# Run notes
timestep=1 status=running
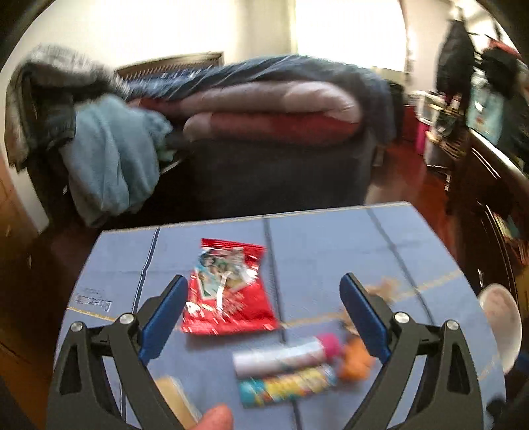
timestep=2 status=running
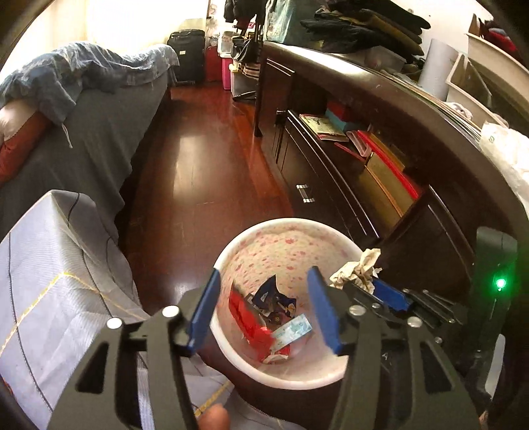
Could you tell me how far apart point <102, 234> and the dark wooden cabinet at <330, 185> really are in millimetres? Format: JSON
{"result_mm": 578}
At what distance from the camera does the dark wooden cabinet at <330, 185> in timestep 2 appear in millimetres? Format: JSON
{"result_mm": 517}
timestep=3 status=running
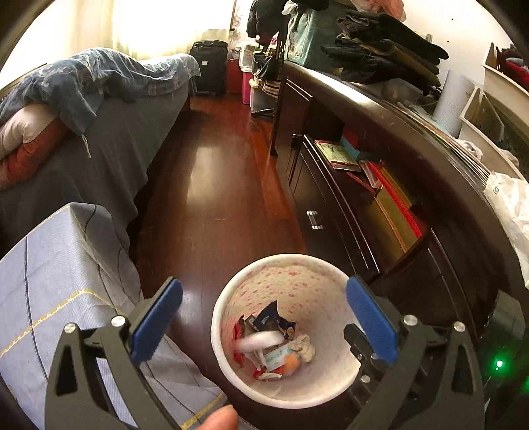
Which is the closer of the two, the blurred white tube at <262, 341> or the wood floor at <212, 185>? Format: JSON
{"result": "blurred white tube"}
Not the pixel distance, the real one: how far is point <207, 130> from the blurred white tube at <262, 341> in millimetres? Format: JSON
{"result_mm": 1498}
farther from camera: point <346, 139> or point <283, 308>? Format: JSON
{"result": "point <346, 139>"}
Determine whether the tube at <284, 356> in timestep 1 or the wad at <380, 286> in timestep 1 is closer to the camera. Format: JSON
{"result": "tube"}
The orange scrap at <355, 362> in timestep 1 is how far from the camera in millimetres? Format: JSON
{"result_mm": 120}
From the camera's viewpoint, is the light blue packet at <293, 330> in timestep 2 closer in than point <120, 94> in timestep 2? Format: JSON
{"result": true}
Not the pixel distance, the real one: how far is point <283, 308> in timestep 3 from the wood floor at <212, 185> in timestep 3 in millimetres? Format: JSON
{"result_mm": 778}
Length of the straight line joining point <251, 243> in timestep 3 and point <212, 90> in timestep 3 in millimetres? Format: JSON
{"result_mm": 2129}
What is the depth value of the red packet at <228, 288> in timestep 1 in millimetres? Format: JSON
{"result_mm": 191}
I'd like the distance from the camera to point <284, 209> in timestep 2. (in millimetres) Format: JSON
{"result_mm": 885}
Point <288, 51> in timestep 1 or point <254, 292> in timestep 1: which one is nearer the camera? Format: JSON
{"result": "point <254, 292> in timestep 1"}
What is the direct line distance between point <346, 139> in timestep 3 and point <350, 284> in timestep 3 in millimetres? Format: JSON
{"result_mm": 736}
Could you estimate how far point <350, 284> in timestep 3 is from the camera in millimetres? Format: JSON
{"result_mm": 103}
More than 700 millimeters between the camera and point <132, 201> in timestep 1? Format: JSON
{"result": false}
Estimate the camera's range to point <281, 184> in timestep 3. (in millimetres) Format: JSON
{"result_mm": 1111}
